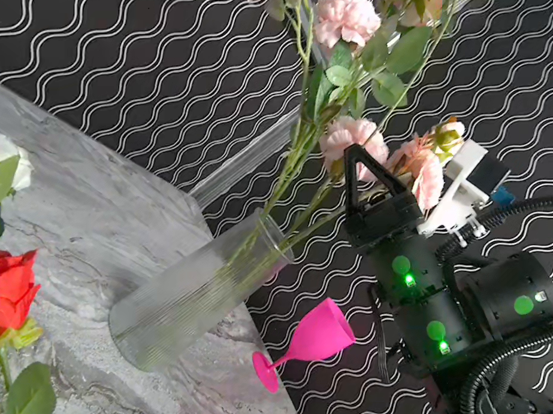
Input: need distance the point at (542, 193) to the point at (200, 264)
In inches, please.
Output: About 24.4 inches
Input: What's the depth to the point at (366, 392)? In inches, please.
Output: About 28.6 inches
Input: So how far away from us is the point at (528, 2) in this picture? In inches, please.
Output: About 31.7 inches
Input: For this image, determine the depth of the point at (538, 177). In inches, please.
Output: About 27.7 inches
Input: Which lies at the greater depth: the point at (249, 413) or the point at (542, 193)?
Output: The point at (542, 193)
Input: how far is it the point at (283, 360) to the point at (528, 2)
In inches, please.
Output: About 32.0 inches
